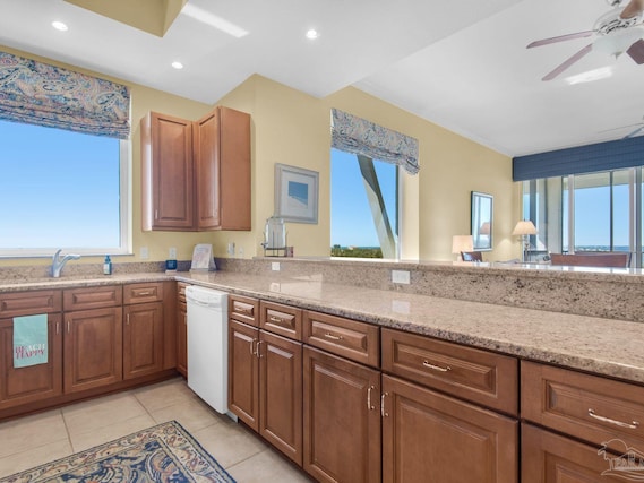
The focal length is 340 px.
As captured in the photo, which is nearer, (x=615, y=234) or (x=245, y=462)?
(x=245, y=462)

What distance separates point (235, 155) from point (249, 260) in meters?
0.94

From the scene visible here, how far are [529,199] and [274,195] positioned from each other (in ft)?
19.9

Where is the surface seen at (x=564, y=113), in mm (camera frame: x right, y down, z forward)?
(3324, -1762, 4841)

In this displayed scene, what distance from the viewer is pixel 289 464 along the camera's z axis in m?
1.78

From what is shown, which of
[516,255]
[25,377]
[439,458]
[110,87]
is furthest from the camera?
[516,255]

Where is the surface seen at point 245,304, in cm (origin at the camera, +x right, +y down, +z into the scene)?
(-45, 37, 197)

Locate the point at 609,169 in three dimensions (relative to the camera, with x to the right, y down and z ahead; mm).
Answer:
(4945, -1251, 6099)

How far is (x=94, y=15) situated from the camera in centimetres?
219

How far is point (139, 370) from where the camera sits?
2.62 meters

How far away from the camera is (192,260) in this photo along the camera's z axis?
3.38m

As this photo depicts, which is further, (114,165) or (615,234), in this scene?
(615,234)

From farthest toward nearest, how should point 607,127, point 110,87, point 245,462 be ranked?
point 607,127 > point 110,87 > point 245,462

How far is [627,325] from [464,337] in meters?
0.58

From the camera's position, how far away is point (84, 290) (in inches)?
93.7

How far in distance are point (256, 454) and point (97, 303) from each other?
62.2 inches

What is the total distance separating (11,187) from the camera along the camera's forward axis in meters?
2.63

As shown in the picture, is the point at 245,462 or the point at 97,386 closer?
the point at 245,462

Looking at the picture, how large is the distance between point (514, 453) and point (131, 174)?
3.40 metres

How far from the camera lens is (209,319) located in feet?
7.18

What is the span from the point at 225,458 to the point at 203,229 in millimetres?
1930

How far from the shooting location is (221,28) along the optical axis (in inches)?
92.9

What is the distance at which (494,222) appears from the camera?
639cm
